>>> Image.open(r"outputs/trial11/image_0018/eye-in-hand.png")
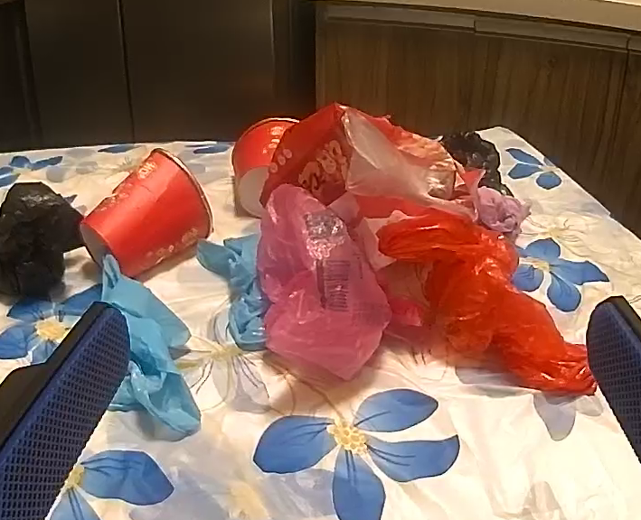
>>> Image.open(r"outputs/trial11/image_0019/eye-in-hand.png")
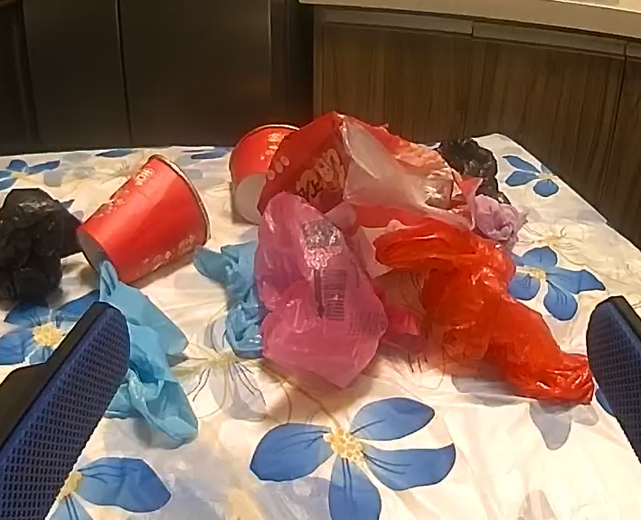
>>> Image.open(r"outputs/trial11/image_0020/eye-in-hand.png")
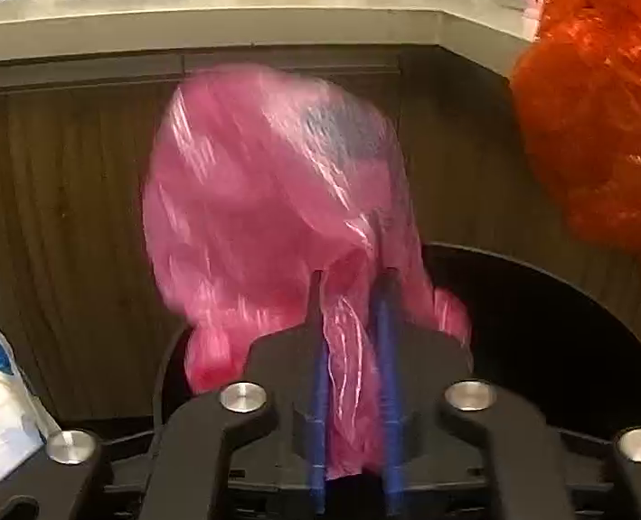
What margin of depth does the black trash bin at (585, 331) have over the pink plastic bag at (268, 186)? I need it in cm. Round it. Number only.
16
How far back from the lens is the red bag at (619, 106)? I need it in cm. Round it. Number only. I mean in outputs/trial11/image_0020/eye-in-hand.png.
11
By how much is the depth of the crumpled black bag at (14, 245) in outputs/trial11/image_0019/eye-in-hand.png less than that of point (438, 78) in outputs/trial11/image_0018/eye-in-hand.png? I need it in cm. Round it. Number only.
69
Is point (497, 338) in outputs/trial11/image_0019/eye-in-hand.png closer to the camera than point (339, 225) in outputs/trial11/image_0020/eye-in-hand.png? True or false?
false
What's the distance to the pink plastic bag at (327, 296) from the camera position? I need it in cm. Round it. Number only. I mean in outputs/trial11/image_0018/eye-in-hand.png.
28
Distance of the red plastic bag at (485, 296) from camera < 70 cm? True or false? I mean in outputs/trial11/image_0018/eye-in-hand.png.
true
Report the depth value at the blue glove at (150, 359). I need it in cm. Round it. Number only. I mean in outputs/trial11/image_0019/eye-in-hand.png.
28
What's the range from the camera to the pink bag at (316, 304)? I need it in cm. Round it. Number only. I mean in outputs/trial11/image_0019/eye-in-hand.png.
28
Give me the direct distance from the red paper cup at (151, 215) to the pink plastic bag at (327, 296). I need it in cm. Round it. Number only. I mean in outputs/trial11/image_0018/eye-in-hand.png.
17
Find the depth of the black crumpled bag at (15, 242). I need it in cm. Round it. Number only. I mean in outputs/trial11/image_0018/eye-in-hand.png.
33
